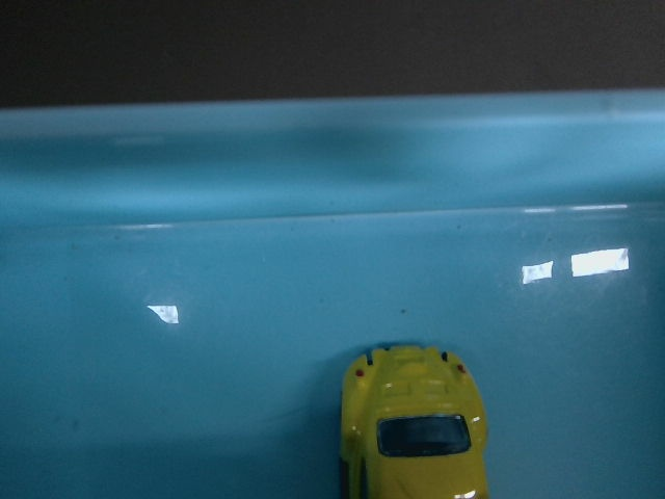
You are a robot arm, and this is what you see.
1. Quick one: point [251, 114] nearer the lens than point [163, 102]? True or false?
True.
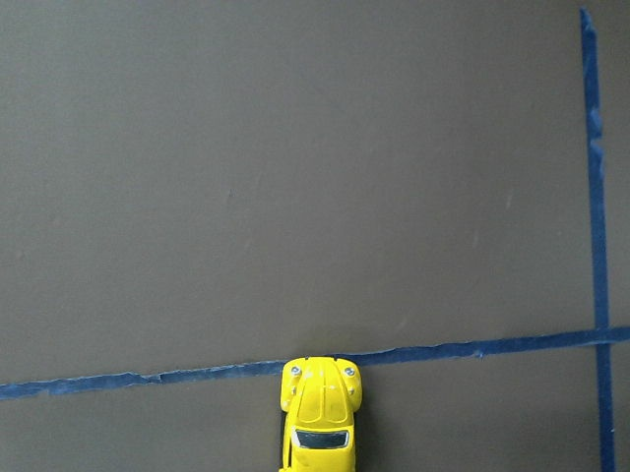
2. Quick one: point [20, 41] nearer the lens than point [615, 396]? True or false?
True.
